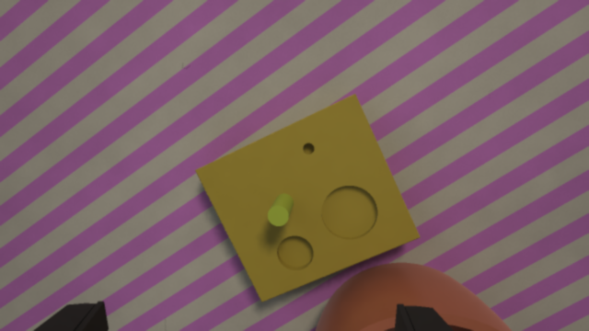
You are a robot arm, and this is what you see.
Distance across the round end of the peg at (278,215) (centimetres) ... 0.9
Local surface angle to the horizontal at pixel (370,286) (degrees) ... 85
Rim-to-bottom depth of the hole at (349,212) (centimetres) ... 0.3
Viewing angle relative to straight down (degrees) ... 10
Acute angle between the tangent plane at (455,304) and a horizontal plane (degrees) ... 89
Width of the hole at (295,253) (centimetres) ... 1.8
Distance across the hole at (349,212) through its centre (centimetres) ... 2.7
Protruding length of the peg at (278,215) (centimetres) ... 2.4
